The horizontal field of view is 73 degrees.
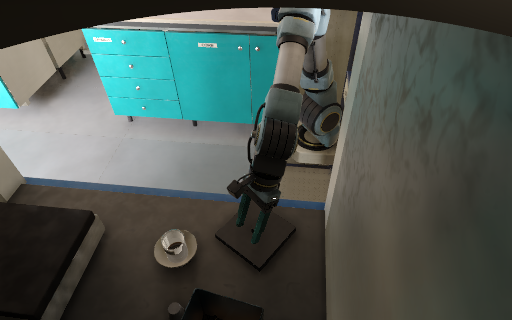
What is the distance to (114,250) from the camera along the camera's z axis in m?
0.877

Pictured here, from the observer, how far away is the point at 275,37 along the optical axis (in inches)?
74.46

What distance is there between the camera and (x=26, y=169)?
2.273 m

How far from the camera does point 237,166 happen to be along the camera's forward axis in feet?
7.396

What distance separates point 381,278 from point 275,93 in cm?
38.3

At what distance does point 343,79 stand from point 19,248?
135.8cm

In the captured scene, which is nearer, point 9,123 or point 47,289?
point 47,289

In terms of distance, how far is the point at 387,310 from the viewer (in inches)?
12.94

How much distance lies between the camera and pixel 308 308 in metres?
0.765

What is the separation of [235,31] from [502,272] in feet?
6.329

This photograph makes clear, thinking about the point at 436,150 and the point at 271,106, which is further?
the point at 271,106

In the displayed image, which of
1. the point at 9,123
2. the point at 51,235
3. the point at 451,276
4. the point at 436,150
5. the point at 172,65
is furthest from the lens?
the point at 9,123

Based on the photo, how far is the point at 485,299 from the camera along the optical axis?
0.566 ft

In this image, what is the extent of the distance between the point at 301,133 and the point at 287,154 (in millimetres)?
554

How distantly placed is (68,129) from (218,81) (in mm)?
1257

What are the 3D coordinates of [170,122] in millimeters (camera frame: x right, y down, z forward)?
(-642, -282, 2591)

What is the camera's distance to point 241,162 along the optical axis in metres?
2.279

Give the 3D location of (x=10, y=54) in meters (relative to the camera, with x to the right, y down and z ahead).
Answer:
(-1.720, -0.739, 2.418)

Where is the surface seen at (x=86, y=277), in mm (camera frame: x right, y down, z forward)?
(-406, 282, 827)

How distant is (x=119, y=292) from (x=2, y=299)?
0.221 metres

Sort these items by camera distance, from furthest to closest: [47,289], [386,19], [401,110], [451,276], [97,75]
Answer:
[97,75] → [47,289] → [386,19] → [401,110] → [451,276]

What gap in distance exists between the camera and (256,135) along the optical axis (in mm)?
635

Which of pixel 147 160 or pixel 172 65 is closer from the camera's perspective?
pixel 172 65
